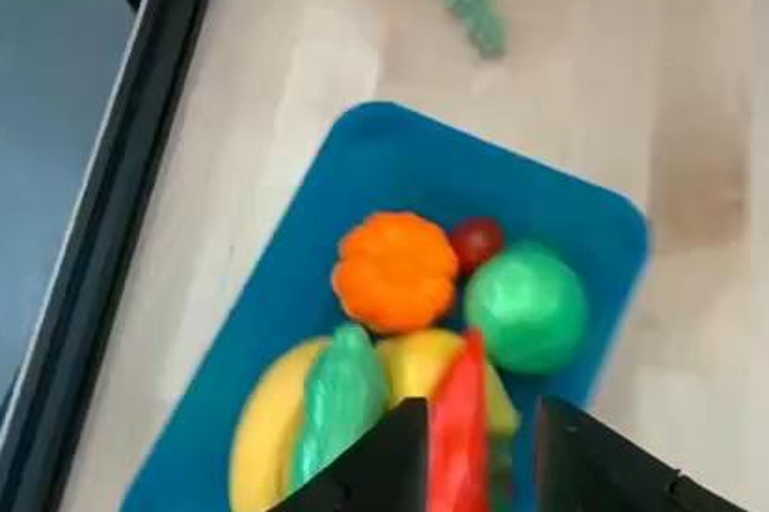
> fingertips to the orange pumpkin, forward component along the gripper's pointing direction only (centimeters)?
About 13.2 cm
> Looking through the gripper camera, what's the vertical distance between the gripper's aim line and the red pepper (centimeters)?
Down 5.4 cm
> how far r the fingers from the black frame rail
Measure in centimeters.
About 22.0 cm
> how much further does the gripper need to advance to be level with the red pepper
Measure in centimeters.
About 6.6 cm
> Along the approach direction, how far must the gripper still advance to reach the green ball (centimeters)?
About 11.5 cm
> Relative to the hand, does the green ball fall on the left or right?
Right
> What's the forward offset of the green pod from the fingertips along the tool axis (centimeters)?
About 9.2 cm
